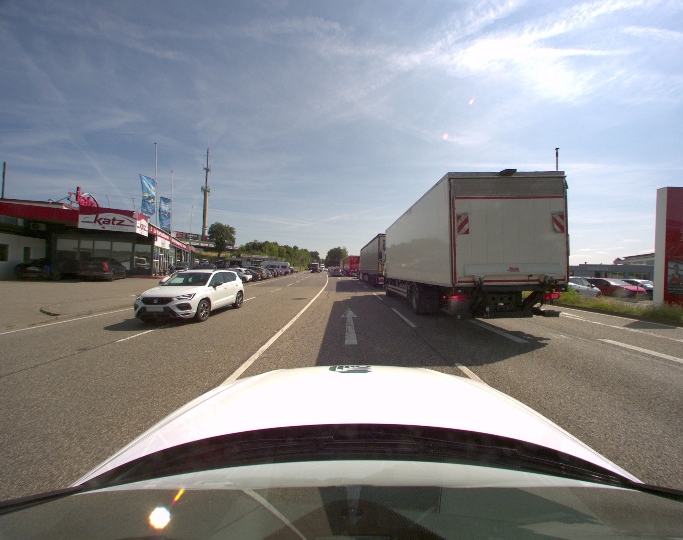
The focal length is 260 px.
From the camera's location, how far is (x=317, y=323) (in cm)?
708

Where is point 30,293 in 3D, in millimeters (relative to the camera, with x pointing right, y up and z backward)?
(-14822, -1159, -11996)

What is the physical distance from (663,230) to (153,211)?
3168 centimetres

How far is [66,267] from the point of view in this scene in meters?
18.5

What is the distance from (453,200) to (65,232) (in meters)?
29.2

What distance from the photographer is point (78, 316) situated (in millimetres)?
8655

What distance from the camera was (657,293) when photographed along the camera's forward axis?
8.63 m

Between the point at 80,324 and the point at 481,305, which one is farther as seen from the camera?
the point at 80,324

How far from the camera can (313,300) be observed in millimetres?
12440

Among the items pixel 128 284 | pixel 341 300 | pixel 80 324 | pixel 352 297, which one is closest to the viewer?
pixel 80 324

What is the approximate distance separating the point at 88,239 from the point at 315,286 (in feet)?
62.6

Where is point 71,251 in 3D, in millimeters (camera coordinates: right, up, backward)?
(-25335, 1497, -23582)

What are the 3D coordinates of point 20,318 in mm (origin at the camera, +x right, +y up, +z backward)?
(-10040, -1533, -7889)

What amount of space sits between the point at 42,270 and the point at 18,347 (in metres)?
17.8

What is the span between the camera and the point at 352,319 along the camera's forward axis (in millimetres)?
7745

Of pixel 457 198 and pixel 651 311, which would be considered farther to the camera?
pixel 651 311

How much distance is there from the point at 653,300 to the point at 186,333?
14.6m

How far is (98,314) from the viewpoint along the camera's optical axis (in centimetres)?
898

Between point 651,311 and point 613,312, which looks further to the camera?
point 613,312

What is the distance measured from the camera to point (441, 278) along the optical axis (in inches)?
244

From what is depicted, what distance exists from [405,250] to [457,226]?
12.5ft

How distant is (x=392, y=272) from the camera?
1216 centimetres

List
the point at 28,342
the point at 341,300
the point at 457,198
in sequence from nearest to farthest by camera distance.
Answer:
the point at 457,198
the point at 28,342
the point at 341,300
